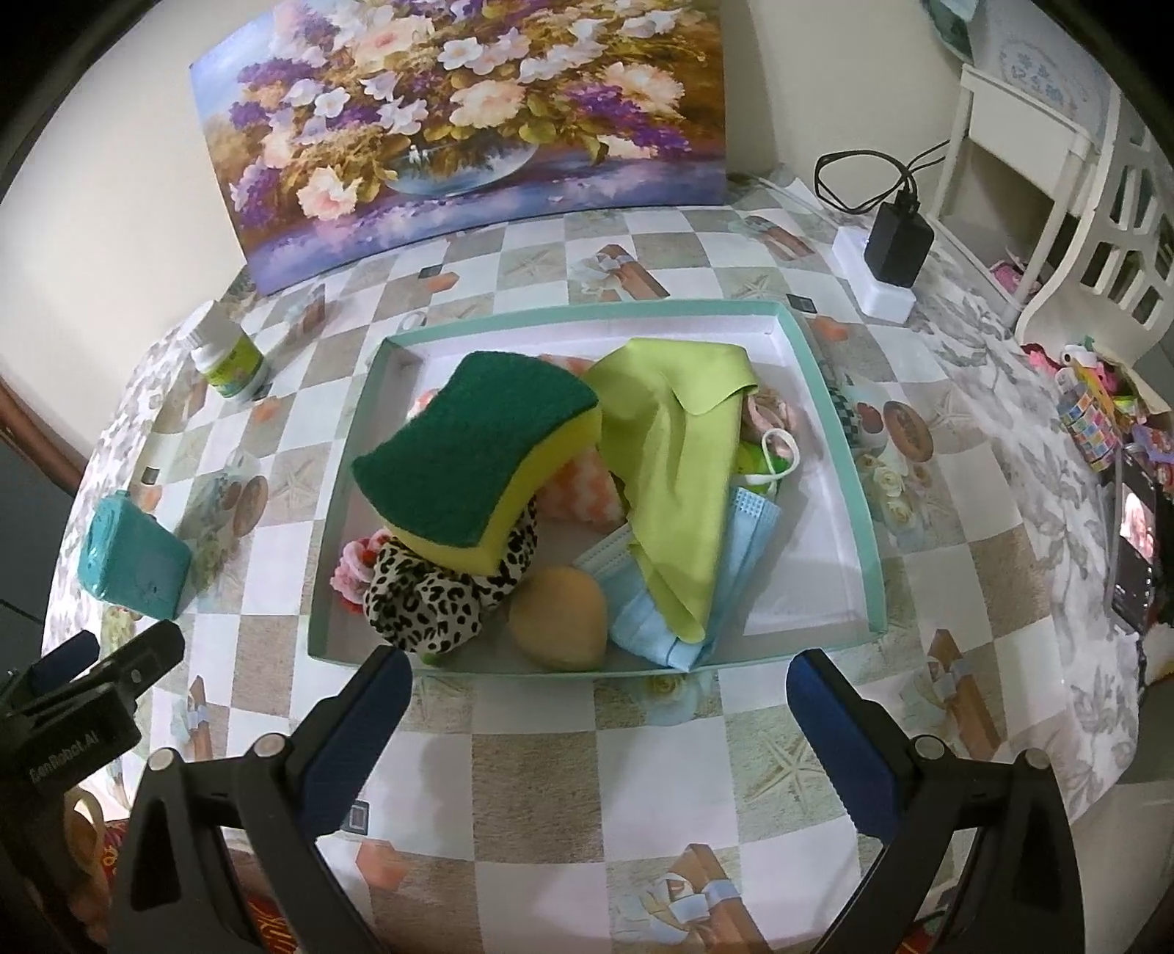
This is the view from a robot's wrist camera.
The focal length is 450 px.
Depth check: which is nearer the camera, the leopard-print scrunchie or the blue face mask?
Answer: leopard-print scrunchie
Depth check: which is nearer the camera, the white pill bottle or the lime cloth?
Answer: lime cloth
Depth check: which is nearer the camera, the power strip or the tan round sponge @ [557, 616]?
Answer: tan round sponge
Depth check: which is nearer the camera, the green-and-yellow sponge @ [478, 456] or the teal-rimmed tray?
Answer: green-and-yellow sponge
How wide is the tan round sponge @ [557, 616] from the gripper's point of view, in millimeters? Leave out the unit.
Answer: 44
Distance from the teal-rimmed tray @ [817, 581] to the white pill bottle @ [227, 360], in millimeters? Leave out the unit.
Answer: 487
